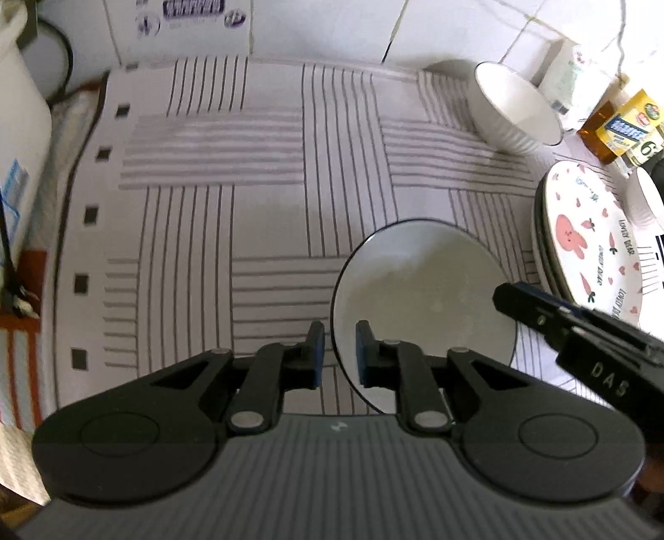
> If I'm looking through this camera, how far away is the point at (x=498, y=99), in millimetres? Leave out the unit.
289
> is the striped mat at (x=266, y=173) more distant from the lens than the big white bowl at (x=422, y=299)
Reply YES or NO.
YES.
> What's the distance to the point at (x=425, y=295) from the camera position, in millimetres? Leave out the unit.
178
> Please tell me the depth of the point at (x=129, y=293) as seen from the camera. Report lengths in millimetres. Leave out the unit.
191
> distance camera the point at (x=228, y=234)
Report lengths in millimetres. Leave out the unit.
217
